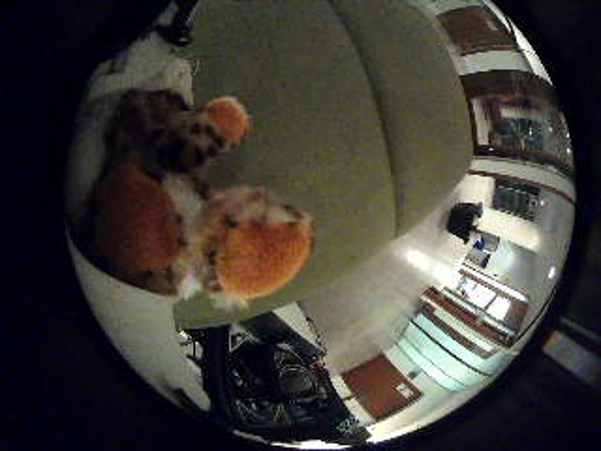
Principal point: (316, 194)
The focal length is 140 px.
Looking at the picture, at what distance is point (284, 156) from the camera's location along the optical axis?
0.135m

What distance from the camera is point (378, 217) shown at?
0.197 m

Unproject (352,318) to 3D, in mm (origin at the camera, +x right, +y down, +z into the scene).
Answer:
(309, 1175, 1004)

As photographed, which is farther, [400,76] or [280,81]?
[400,76]

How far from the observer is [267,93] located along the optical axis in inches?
4.61

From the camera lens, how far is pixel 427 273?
133.8 centimetres

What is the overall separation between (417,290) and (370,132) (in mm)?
2227

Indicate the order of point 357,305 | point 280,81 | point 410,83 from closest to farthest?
point 280,81 → point 410,83 → point 357,305

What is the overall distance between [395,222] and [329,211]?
13.2 centimetres

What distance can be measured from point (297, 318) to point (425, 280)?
6.212 feet

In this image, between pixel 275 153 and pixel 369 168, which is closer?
pixel 275 153

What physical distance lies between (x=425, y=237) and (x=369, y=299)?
0.769 meters

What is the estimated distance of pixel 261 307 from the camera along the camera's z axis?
159mm

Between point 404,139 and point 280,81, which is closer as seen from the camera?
point 280,81

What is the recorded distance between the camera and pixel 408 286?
1.221 metres

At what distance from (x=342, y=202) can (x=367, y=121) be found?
0.348 feet

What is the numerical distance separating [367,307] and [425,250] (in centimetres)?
80.3

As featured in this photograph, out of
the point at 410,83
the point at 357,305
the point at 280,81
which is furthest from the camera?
the point at 357,305

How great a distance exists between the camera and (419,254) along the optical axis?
44.30 inches

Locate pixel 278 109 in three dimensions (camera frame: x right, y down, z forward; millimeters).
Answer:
(-39, -81, 124)

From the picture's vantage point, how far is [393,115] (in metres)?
0.175

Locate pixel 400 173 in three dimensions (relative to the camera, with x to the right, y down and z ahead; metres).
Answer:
(0.127, -0.028, 0.198)

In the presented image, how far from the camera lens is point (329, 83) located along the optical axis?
0.447 ft
